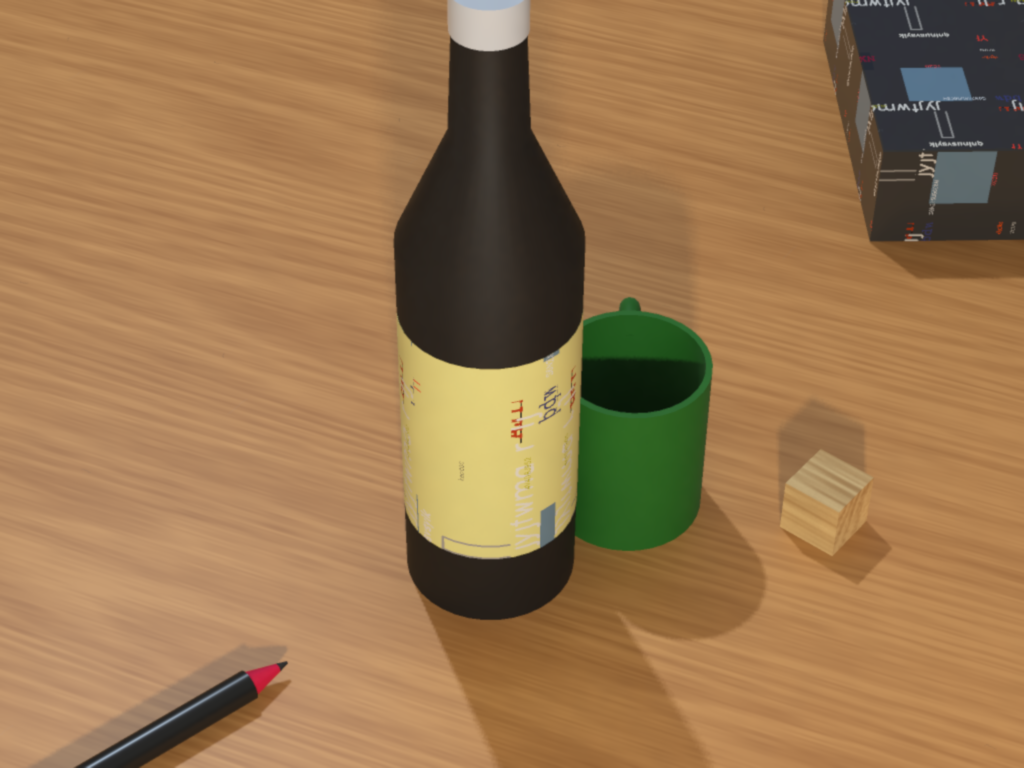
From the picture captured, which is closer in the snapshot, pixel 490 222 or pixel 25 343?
pixel 490 222

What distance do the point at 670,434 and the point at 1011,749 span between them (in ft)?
0.639

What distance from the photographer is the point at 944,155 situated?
1.103 m

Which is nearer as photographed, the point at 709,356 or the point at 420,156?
the point at 709,356

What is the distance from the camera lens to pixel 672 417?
3.033 feet

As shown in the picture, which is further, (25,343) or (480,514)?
(25,343)

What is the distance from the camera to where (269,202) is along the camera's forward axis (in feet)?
3.818

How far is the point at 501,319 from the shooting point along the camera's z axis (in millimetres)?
826

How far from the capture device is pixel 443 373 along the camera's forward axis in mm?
851

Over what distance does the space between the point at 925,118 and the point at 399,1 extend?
1.165 feet

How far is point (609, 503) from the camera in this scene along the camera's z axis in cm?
95.7

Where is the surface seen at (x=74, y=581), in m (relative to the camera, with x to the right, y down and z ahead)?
(-0.196, 0.089, 0.961)

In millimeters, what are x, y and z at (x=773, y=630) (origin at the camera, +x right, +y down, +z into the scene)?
(115, 108, 942)

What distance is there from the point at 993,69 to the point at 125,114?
48.5cm

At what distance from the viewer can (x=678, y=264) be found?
3.696 feet

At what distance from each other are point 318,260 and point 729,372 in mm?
227

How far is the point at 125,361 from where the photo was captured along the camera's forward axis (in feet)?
3.508
